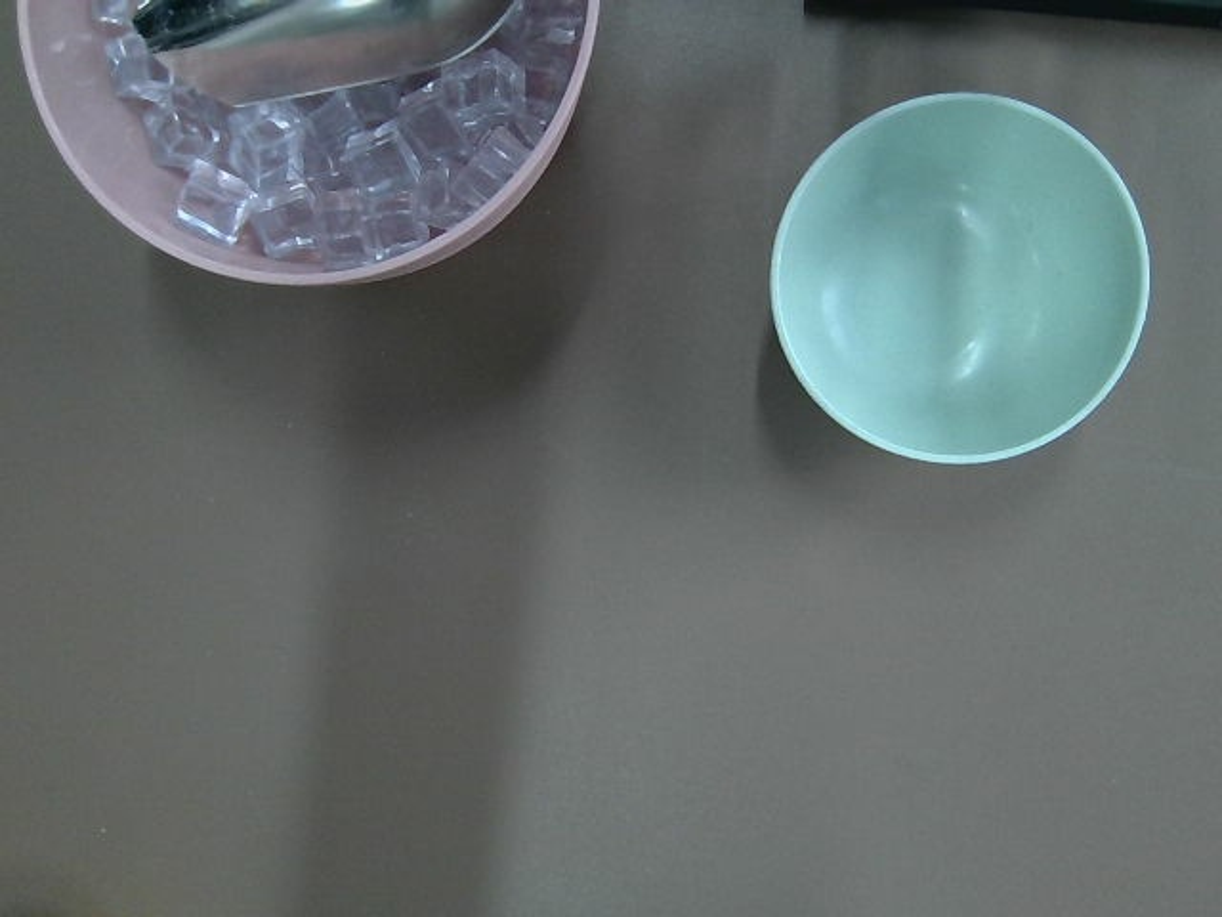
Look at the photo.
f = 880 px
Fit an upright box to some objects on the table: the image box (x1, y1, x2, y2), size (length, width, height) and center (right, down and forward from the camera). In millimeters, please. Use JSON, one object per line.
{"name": "light green bowl", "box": [771, 94, 1149, 464], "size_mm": [134, 132, 53], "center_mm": [131, -67, 354]}

